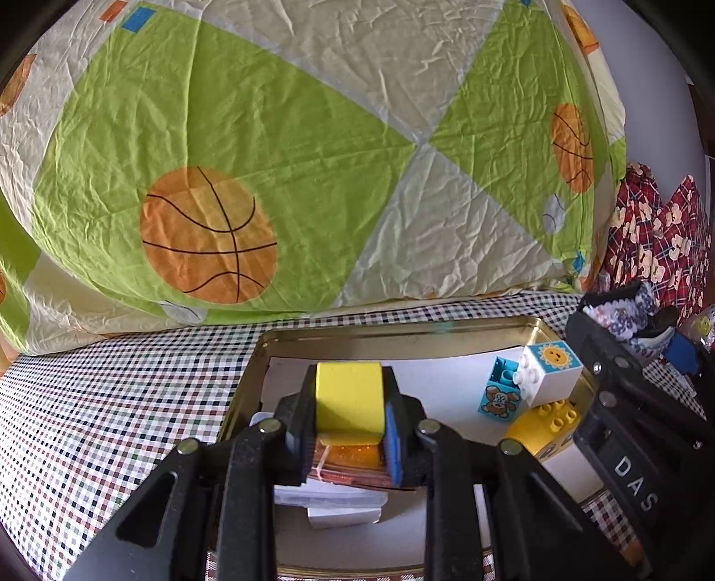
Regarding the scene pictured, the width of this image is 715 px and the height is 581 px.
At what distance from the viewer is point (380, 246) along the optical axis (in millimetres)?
300

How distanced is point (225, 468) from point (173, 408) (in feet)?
0.683

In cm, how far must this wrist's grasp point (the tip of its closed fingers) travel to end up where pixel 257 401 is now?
11.8

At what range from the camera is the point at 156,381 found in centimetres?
24.4

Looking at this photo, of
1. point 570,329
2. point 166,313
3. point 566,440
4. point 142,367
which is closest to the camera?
point 570,329

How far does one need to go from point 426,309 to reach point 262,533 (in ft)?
1.112

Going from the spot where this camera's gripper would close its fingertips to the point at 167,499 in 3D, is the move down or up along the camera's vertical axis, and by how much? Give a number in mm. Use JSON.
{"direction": "down", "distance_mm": 16}

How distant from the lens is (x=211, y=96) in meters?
0.183

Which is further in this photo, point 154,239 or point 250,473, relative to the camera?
point 154,239

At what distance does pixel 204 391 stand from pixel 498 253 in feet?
1.314

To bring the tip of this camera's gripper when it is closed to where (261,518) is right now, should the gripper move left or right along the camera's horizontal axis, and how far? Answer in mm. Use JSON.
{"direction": "left", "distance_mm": 18}

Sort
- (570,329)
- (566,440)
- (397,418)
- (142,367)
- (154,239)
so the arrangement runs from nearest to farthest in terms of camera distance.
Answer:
(397,418) < (570,329) < (566,440) < (154,239) < (142,367)

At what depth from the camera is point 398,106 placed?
0.753 feet

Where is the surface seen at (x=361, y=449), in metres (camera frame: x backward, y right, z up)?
(-0.110, 0.006, -0.064)

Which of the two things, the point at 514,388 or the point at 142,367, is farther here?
the point at 142,367

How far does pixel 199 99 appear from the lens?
0.181 meters

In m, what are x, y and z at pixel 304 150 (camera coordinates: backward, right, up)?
(-0.234, -0.043, 0.151)

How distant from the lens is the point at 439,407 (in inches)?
8.32

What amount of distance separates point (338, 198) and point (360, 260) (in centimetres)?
7.4

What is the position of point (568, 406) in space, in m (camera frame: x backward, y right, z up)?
(-0.142, 0.160, -0.073)

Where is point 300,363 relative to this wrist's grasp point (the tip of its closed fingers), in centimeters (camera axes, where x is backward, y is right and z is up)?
(-12.5, -4.6, -2.0)

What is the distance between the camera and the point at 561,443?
0.134 meters

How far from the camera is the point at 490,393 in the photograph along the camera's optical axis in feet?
0.593

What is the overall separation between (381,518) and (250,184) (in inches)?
11.67

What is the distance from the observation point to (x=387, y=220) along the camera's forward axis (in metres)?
0.287

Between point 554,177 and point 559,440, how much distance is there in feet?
1.235

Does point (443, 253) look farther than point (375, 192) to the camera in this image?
Yes
